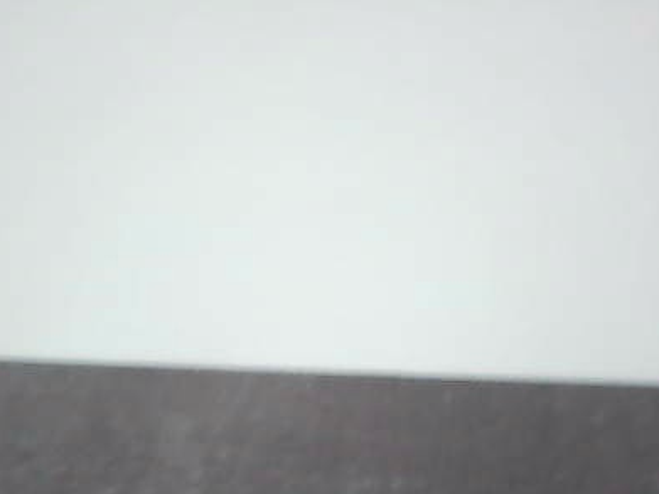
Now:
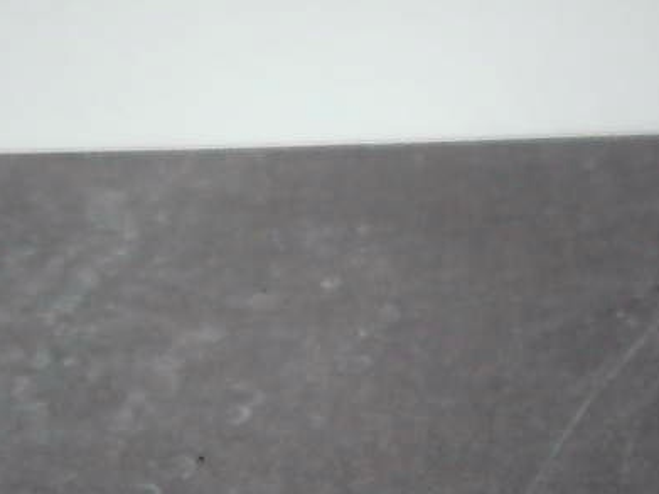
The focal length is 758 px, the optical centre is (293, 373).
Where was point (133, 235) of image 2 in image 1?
[200, 474]
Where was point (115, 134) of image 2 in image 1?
[183, 353]
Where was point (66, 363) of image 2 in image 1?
out of view
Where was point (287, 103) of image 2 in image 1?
[334, 338]
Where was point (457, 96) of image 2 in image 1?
[484, 342]
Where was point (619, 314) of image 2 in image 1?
out of view
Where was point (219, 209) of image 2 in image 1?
[274, 448]
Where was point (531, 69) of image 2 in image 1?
[550, 324]
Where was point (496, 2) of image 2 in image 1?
[519, 271]
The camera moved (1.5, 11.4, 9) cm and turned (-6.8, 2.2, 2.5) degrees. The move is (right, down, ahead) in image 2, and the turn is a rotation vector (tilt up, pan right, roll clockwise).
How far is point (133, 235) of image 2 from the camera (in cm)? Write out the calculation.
Same point in image 1: (200, 474)
Lens distortion: small
Without the rotation = (200, 474) rotated by (6.8, -2.2, -2.5) degrees = (174, 388)
Parallax in y = 388 - 235 = 153 px
Pixels from centre = 388 - 373 = 15 px
Depth = (focal length * move down - pixels from centre * move ahead) / parallax = (758 * 11.4 - 15 * 9) / 153 = (8641.2 - 135) / 153 = 8506.2 / 153 = 55.6 cm
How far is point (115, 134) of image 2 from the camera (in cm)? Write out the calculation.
Same point in image 1: (183, 353)
Lens distortion: small
Without the rotation = (183, 353) rotated by (6.8, -2.2, -2.5) degrees = (149, 267)
Parallax in y = 267 - 134 = 133 px
Pixels from centre = 267 - 373 = -106 px
Depth = (focal length * move down - pixels from centre * move ahead) / parallax = (758 * 11.4 - (-106) * 9) / 133 = (8641.2 - (-954)) / 133 = 9595.2 / 133 = 72.1 cm
